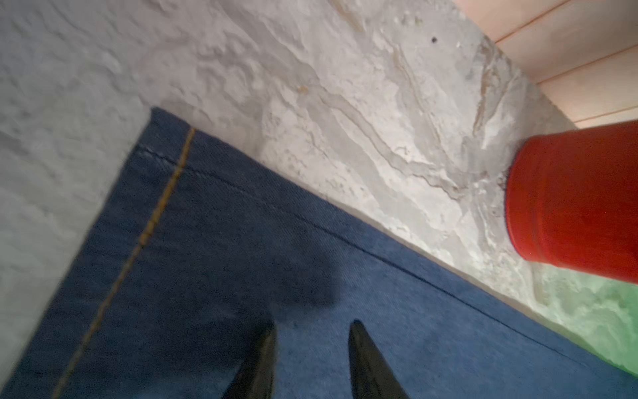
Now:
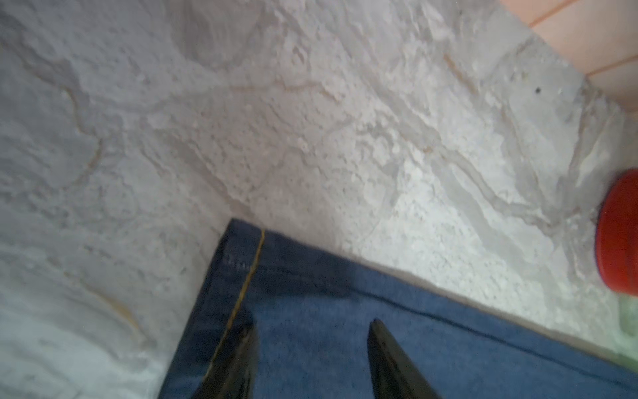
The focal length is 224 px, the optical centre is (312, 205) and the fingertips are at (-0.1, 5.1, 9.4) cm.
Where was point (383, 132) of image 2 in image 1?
[239, 61]
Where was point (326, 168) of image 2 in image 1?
[151, 98]
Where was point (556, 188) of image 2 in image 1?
[461, 148]
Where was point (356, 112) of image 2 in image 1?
[195, 30]
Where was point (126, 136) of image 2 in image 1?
out of view
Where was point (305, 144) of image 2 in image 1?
[115, 62]
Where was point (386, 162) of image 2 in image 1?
[245, 99]
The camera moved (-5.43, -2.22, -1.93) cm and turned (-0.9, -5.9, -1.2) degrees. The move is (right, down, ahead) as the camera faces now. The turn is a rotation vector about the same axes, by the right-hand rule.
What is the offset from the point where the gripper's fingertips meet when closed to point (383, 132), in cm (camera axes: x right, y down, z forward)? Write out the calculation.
In image 1: (239, 61)
Lens distortion: small
Corrected for the turn = (239, 61) rotated by (0.9, 5.9, 1.2) degrees = (266, 59)
Parallax in x = 266 − 383 = -117 px
Pixels from centre = 266 − 312 = -46 px
Depth = (focal length × move right − pixels from centre × move ahead) ÷ parallax = (224 × (-5.43) − (-46) × (-1.93)) ÷ (-117) = (-1216.32 − 88.78) ÷ (-117) = -1305.1 ÷ (-117) = 11.2 cm
Right of the camera ≈ 3.6 cm
Down from the camera ≈ -3.4 cm
Offset = (right, down, depth) − fingertips = (3.6, -3.4, 11.2) − (-0.1, 5.1, 9.4) = (3.7, -8.5, 1.8) cm
Between the fingers? no
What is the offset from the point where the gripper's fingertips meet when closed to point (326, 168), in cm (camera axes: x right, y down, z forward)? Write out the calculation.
In image 1: (151, 98)
Lens distortion: small
Corrected for the turn = (151, 98) rotated by (0.9, 5.9, 1.2) degrees = (185, 98)
Parallax in x = 185 − 326 = -141 px
Pixels from centre = 185 − 312 = -127 px
Depth = (focal length × move right − pixels from centre × move ahead) ÷ parallax = (224 × (-5.43) − (-127) × (-1.93)) ÷ (-141) = (-1216.32 − 245.11) ÷ (-141) = -1461.43 ÷ (-141) = 10.4 cm
Right of the camera = (x − centre x) × depth ÷ focal length = (326 − 312) × 10.4 ÷ 224 = 0.7 cm
Down from the camera = (y − centre y) × depth ÷ focal length = (168 − 205) × 10.4 ÷ 224 = -1.7 cm
Offset = (right, down, depth) − fingertips = (0.7, -1.7, 10.4) − (-0.1, 5.1, 9.4) = (0.8, -6.8, 1.0) cm
Between the fingers? no
